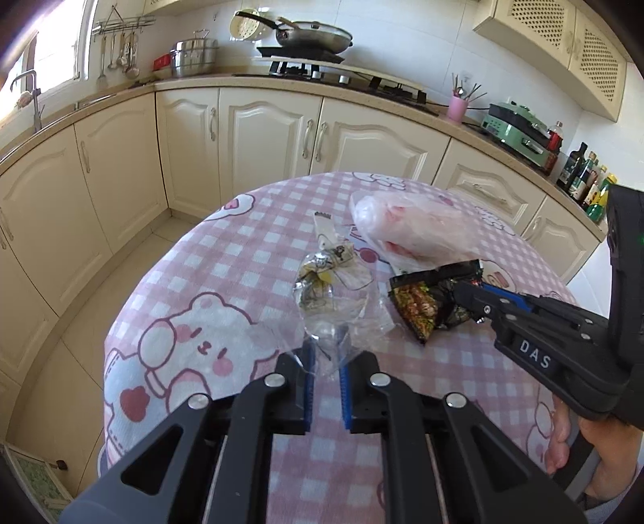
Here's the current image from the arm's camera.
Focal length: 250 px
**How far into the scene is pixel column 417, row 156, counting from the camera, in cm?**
67.0 cm

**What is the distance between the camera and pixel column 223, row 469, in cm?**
4.0 cm

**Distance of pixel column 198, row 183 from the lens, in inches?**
39.6 in

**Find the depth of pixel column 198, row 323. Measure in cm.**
13.9 cm

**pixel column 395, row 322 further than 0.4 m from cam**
Nope

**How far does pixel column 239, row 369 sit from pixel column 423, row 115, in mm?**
747 mm

